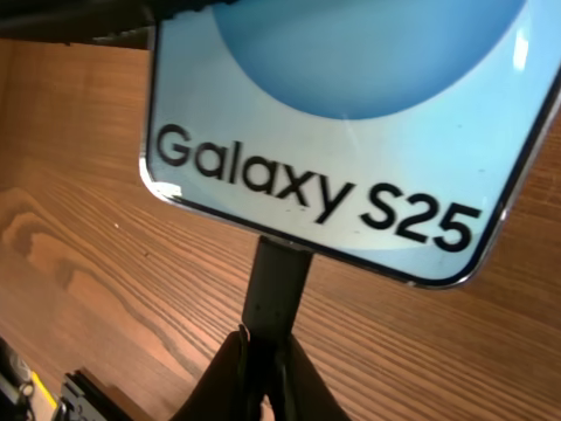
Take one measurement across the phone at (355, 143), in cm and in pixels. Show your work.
Actual size ≈ 7.0 cm
Opposite edges: (145, 143), (540, 143)
Size in pixels = 540 - 145 = 395 px
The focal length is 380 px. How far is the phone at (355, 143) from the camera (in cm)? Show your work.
Distance from the camera = focal length * actual size / size in pixels = 380 * 7.0 / 395 = 6.7 cm
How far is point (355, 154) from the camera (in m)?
0.064
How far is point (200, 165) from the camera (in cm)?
7.8
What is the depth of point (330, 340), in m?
0.314
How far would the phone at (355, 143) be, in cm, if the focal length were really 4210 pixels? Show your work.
Distance from the camera = focal length * actual size / size in pixels = 4210 * 7.0 / 395 = 74.6 cm
